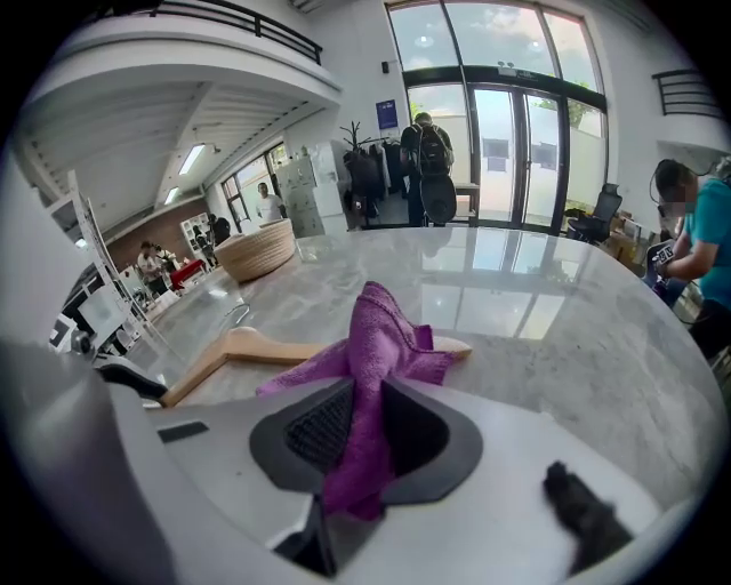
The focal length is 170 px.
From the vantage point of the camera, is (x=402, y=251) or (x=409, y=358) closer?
(x=409, y=358)

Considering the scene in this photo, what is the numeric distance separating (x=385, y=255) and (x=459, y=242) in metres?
0.171

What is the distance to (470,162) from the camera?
7.215ft

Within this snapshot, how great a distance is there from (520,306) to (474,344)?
93 millimetres

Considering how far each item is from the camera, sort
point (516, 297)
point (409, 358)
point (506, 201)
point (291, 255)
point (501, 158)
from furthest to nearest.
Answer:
point (506, 201), point (501, 158), point (291, 255), point (516, 297), point (409, 358)

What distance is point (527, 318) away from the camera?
0.509ft

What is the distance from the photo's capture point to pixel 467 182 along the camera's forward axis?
239.7 centimetres

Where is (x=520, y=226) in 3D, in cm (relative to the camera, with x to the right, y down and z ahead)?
(270.9, -117.4, 239.7)

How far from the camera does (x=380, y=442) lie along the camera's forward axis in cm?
8.9

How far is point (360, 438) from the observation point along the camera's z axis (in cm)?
8.6

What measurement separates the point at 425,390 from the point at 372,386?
0.030m

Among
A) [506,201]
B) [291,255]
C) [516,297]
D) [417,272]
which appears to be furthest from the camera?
[506,201]

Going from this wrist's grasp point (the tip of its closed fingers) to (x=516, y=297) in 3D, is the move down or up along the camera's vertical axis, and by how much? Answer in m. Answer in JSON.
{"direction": "up", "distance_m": 0.046}

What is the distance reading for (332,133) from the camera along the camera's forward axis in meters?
2.351

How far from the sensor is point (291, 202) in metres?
3.026

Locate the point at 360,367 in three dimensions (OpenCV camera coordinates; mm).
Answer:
(-5, 45, 100)

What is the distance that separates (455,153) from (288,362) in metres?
3.458

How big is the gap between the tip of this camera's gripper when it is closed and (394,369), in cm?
2.4

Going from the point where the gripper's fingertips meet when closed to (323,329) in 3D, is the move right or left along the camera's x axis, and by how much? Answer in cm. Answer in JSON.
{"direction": "left", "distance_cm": 4.5}

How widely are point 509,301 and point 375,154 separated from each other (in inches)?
110.76

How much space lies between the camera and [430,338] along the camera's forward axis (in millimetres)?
134

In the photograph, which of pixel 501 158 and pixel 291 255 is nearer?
pixel 291 255

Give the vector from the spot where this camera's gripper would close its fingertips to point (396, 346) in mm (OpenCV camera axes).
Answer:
(26, -16, 8)

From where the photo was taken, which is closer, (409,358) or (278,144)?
(409,358)

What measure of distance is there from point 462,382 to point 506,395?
0.125 feet

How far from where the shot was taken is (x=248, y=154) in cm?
305.4

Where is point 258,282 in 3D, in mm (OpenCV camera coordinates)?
(-238, -21, 336)
